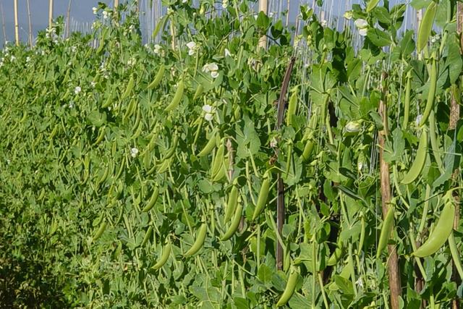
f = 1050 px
distance from camera to the curved pea pod located at <430, 92>:
3.7ft
distance from camera to pixel <372, 138>:
4.7ft
distance from camera to pixel <457, 3>:
3.9ft
distance from camera to pixel <314, 165>:
4.9ft
distance from camera to pixel <300, 159>:
4.9ft
